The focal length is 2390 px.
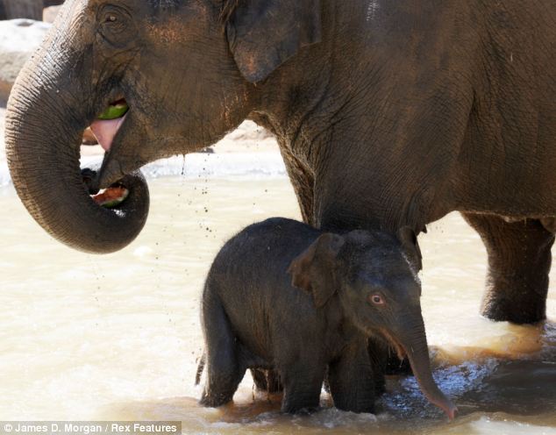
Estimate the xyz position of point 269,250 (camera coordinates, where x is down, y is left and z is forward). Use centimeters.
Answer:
(15, 4, 1105)

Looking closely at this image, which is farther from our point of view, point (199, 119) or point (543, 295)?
point (543, 295)

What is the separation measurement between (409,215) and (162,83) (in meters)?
1.33

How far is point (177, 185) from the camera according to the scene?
2941cm

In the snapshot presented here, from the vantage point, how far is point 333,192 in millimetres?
11172

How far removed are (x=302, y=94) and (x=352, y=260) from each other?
4.13ft

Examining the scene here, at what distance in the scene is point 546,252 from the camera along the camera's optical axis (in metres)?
15.1

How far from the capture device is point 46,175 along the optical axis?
34.1ft

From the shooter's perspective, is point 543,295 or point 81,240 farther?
point 543,295

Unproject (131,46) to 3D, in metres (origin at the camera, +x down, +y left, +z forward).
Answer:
(-0.77, 0.66, 10.76)

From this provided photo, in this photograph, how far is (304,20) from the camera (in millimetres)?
10852

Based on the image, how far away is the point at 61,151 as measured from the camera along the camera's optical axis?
1051cm

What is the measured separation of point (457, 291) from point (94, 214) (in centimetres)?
756

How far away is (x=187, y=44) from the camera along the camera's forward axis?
10.8m

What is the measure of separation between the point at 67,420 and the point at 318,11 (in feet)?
7.73

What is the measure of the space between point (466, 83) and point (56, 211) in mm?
2079

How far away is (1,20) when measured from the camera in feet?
144

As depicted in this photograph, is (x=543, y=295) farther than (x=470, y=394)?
Yes

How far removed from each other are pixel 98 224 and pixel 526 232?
4.76m

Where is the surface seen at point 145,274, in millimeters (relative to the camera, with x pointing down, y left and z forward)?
(456, 1055, 18984)

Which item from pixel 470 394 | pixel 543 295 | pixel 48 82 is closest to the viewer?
pixel 48 82

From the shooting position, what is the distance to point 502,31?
11273mm

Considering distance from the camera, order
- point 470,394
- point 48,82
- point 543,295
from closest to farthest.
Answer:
point 48,82, point 470,394, point 543,295
